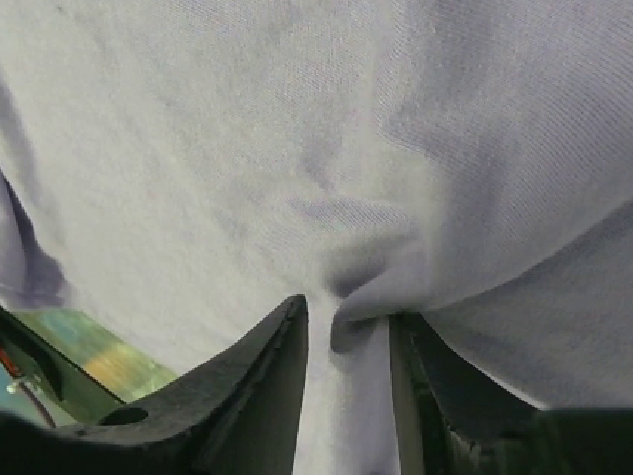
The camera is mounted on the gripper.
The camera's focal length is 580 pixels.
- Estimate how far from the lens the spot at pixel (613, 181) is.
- Approximately 8.6 cm.
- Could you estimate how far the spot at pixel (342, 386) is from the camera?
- I'd say 16.1 cm.
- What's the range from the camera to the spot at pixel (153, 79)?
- Close to 14.7 cm.
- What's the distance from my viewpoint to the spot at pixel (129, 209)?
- That's 20.6 cm.
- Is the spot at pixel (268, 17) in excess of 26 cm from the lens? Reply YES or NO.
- NO
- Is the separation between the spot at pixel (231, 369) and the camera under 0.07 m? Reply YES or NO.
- NO
